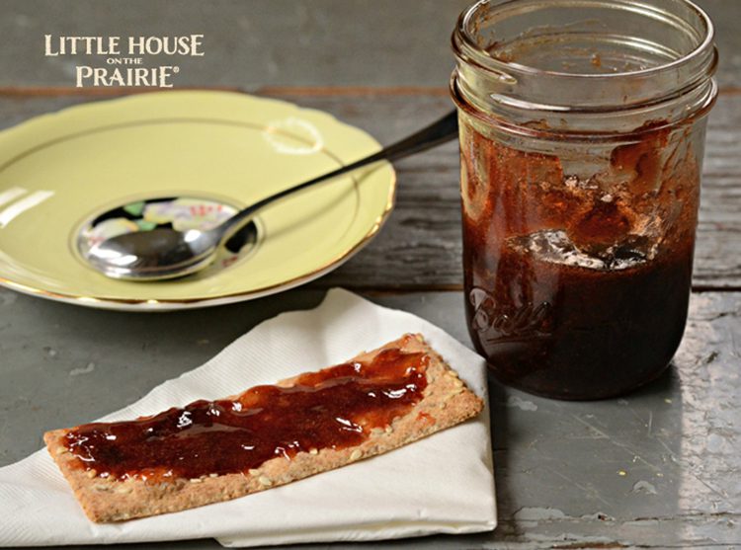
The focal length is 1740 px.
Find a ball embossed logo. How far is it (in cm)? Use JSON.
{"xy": [509, 319], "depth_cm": 56.7}
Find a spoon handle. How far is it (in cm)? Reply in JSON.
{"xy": [387, 154], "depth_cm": 66.0}
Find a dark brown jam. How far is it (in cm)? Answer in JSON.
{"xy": [256, 423], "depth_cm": 54.3}
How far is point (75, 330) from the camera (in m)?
0.611
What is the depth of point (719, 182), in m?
0.707
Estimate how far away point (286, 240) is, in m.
0.643
